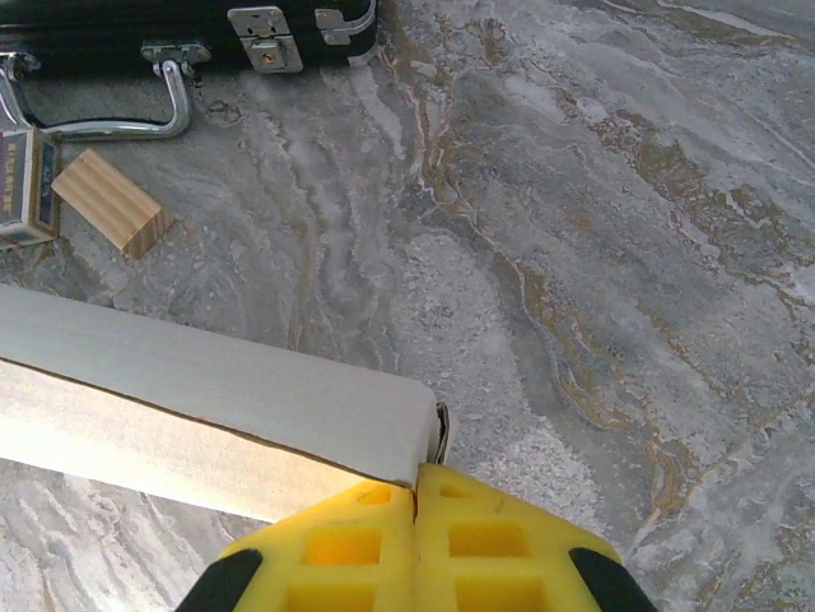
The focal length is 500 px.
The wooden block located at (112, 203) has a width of 0.029m.
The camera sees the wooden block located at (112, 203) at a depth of 0.251m.
